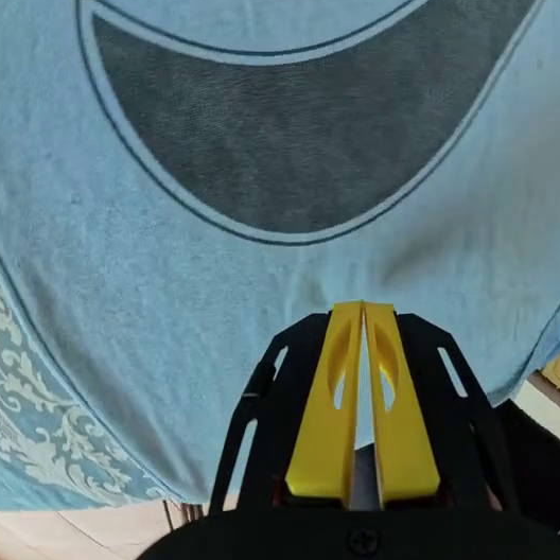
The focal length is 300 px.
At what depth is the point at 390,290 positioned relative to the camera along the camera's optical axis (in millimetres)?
198

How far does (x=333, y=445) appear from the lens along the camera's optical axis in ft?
0.21

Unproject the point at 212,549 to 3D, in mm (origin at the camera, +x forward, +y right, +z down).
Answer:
(43, -17, 51)

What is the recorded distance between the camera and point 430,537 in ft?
0.12

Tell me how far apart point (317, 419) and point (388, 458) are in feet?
0.07

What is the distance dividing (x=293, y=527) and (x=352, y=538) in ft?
0.04

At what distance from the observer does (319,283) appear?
0.18 m

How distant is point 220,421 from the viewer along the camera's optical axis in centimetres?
20.4

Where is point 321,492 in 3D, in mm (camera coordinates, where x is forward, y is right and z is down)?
(56, 7, 48)

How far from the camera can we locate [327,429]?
0.07 meters

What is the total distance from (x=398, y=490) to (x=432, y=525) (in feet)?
0.05

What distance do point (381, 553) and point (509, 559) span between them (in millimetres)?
25

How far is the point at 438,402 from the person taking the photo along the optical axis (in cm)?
6.8

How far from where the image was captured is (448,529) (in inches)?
1.42

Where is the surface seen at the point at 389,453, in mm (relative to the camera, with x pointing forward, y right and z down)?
(60, 25, 42)

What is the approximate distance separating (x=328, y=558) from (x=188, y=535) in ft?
0.10

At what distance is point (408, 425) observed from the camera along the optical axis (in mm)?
65
